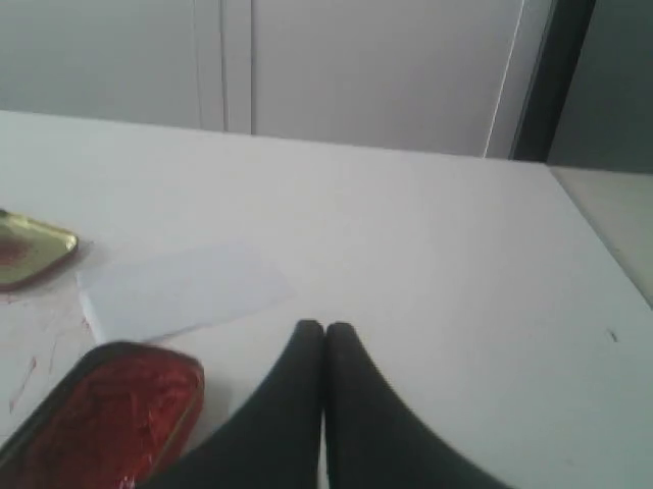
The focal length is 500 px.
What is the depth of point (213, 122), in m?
1.11
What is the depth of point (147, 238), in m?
0.49
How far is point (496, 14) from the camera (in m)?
0.95
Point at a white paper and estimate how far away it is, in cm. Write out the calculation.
Pixel: (157, 297)
Edges: (83, 311), (282, 274)
Span in pixels = sqrt((282 - 83)^2 + (311 - 274)^2) = 202 px
True span ≈ 16.1 cm
Distance from the camera = focal length * true span / span in pixels = 500 * 16.1 / 202 = 39.9 cm
